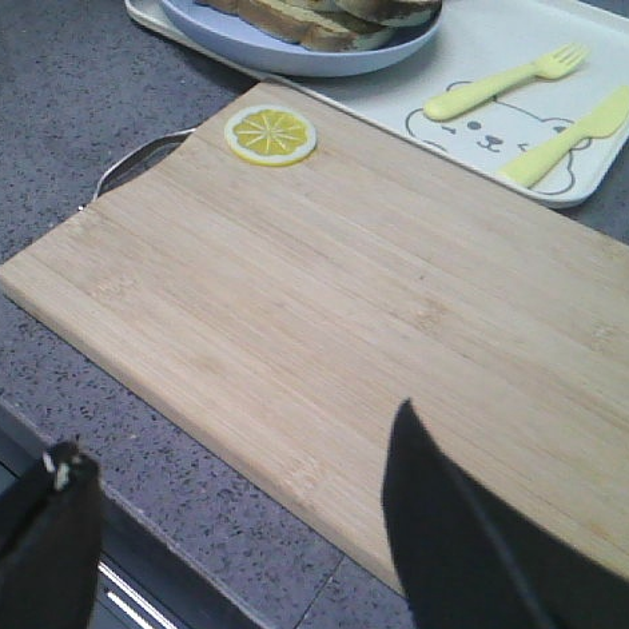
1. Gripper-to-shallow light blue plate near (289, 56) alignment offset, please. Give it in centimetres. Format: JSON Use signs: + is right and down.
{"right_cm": 3.7, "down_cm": -7.1}
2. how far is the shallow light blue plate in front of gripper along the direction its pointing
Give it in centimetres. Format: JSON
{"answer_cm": 36.5}
